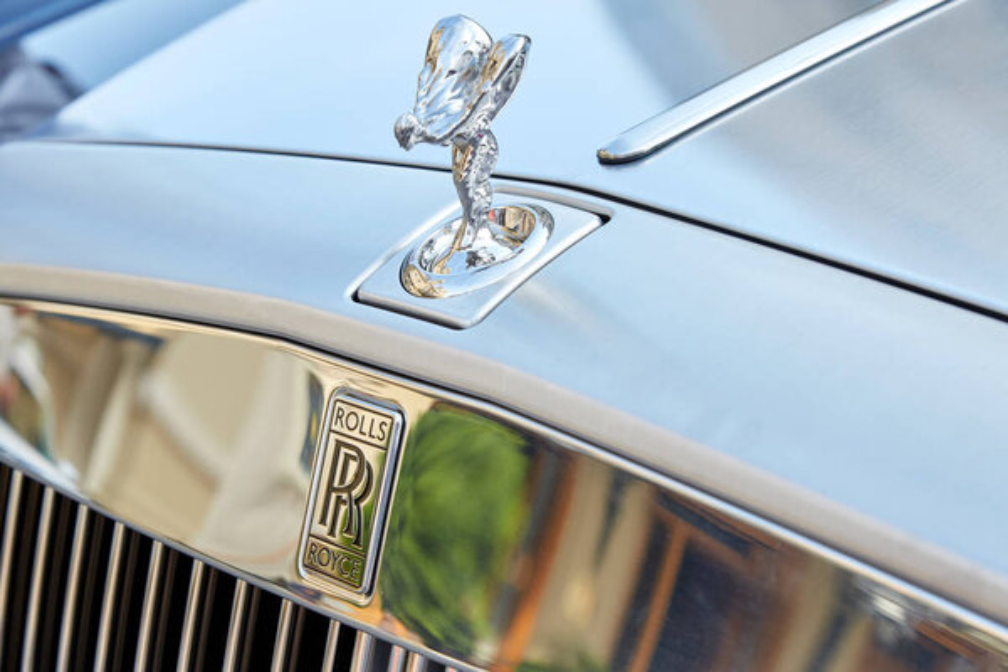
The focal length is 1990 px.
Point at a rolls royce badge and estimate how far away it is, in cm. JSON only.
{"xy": [350, 496], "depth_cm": 72.1}
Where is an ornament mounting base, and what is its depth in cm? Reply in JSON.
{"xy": [477, 278], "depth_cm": 73.6}
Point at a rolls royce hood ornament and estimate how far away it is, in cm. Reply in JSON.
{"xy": [466, 126], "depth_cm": 72.8}
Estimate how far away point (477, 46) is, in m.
0.721
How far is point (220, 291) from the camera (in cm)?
76.9
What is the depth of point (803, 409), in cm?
65.9
